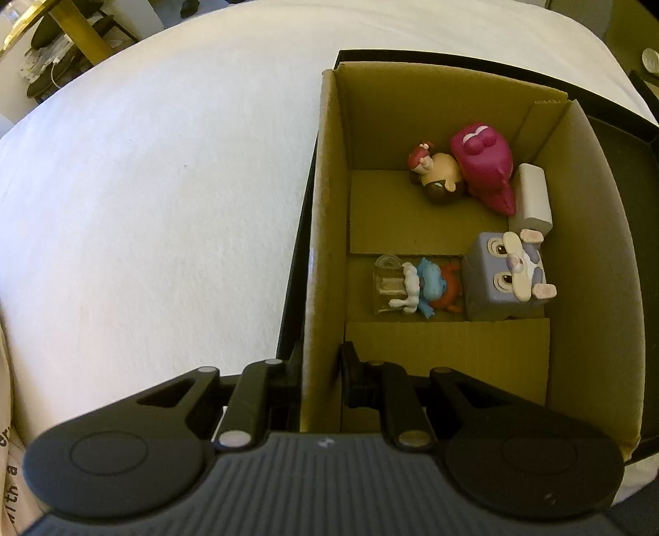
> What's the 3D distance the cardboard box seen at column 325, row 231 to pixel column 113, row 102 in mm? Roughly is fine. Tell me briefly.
Best guess: 433 millimetres.
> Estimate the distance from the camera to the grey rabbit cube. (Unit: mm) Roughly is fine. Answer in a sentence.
It's 132 millimetres away.
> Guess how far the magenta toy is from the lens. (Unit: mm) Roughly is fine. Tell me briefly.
Around 138 millimetres.
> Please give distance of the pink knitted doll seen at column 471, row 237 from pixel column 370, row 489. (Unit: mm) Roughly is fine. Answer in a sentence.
I don't see a pink knitted doll.
